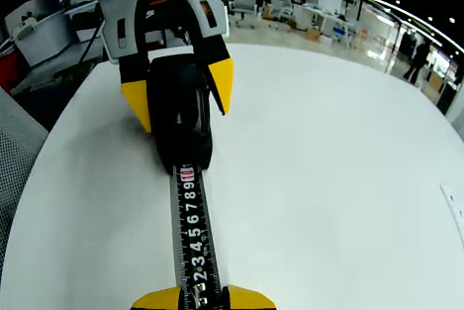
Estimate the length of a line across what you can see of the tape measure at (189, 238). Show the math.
Physical size: about 2.5 cm
Endpoints: (174, 241), (211, 235)
Size in pixels = sqrt((211 - 174)^2 + (241 - 235)^2) = 37 px
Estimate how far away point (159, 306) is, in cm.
7.8
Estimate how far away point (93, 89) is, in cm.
30.8
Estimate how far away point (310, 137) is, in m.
0.209
